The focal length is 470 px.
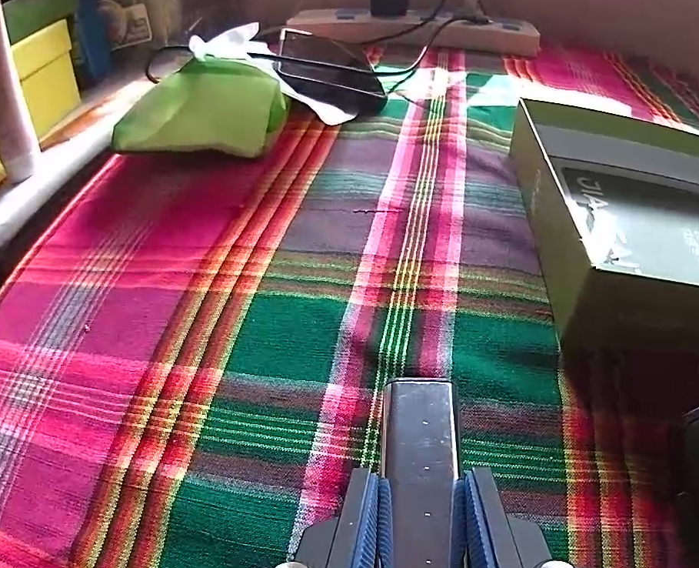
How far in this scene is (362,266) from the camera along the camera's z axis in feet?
0.625

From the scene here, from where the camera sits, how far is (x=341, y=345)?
0.162m

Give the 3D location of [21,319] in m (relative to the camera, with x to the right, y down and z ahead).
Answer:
(-0.157, 0.009, 0.186)

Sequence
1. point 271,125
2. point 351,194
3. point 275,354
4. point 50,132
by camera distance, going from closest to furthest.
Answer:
point 275,354, point 351,194, point 271,125, point 50,132

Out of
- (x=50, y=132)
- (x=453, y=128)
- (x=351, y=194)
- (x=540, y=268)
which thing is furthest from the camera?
(x=50, y=132)

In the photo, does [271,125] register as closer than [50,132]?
Yes

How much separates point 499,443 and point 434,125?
209mm

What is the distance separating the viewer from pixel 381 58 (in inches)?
15.72

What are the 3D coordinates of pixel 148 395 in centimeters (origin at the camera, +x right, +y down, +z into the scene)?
(-7.1, 3.6, 15.2)

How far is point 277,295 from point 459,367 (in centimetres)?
7.4

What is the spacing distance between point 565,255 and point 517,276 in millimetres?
30

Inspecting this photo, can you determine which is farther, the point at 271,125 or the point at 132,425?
the point at 271,125

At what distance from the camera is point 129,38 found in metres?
0.459

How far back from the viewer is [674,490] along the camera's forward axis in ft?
0.362

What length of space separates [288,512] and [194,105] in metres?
0.212

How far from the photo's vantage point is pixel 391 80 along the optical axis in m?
0.346

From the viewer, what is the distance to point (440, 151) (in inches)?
10.13

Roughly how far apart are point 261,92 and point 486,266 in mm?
149

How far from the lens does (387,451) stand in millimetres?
121

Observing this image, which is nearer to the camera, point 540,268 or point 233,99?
point 540,268

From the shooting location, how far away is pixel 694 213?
216 millimetres

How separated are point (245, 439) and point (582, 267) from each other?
0.118m

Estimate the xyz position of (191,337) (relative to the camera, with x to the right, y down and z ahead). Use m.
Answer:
(-0.059, 0.018, 0.169)
